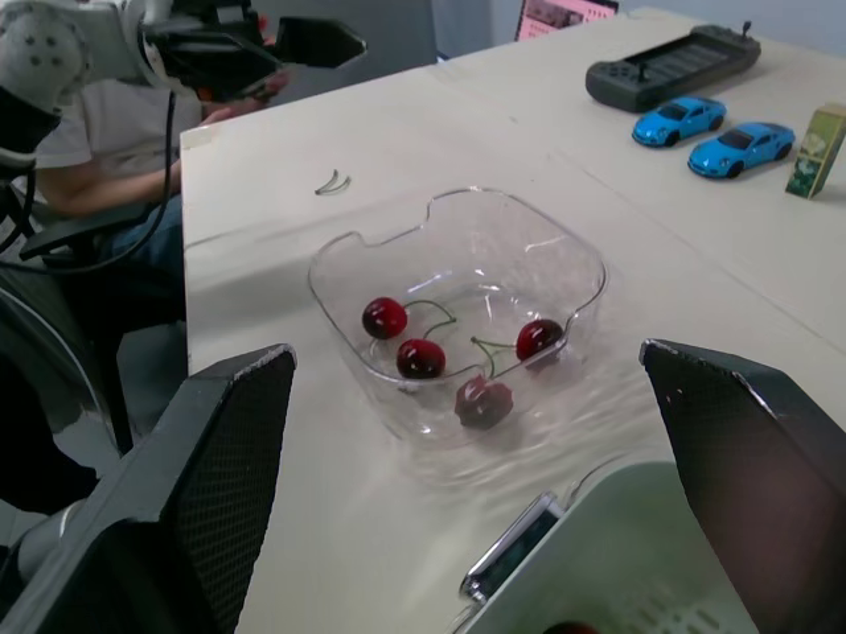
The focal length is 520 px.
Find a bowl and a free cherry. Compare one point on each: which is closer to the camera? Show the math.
Bowl: at (489, 263), depth ≈ 41.0 cm
Free cherry: at (384, 317), depth ≈ 36.2 cm
Depths: 36.2 < 41.0
Closer to the camera: free cherry
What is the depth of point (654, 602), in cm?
20.7
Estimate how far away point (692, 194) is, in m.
0.447
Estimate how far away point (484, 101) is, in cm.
65.8
